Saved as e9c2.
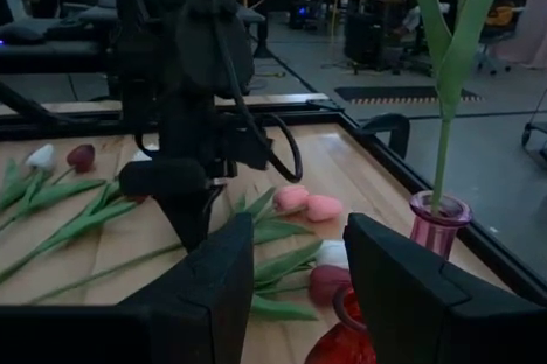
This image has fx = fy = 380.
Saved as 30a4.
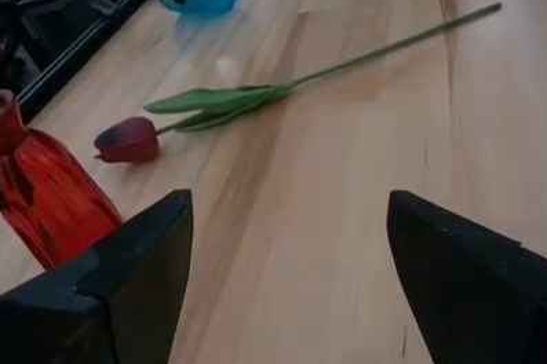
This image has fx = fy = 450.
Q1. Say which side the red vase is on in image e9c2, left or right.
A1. Right

